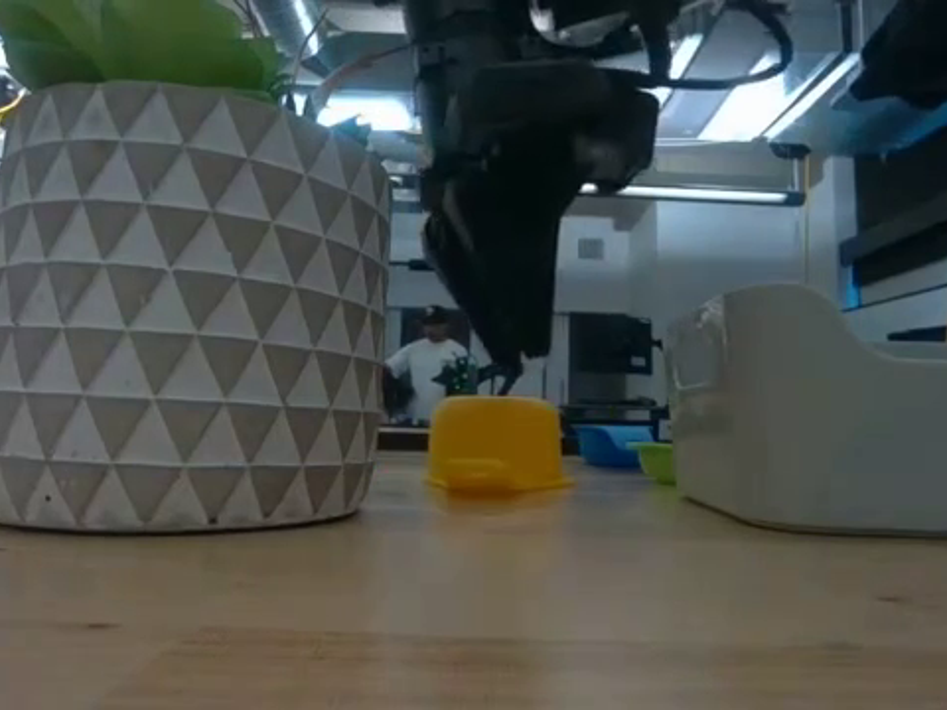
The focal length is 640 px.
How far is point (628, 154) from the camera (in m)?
0.310
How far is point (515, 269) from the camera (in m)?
0.263
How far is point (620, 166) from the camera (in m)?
0.324
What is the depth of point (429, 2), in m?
0.292
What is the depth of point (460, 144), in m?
0.228
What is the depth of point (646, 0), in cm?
30.3
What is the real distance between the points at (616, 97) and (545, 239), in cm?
6.3
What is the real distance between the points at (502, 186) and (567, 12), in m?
0.113
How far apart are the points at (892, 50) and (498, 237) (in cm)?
28.5
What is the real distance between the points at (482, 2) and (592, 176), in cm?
10.0
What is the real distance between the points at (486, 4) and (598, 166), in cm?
9.3
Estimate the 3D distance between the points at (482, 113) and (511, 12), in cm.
11.5
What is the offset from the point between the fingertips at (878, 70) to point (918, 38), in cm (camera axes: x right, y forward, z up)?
0.4, -2.6, 0.4
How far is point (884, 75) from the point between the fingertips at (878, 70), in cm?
2.7
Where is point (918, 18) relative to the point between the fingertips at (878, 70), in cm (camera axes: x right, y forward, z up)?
0.3, -2.6, 1.4
